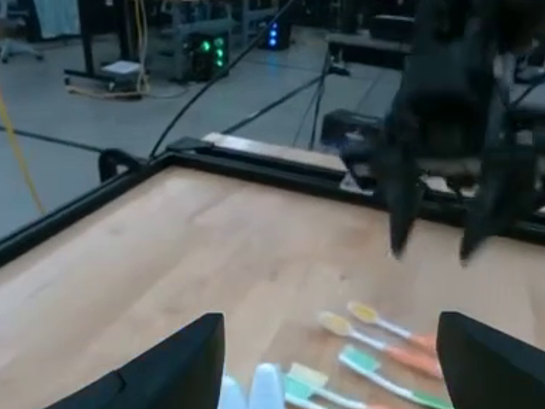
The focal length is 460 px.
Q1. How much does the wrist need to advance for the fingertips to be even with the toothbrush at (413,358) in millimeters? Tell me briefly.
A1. Approximately 249 millimeters.

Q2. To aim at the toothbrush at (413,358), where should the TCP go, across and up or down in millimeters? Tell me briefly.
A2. Move the gripper 101 millimeters right and 173 millimeters down.

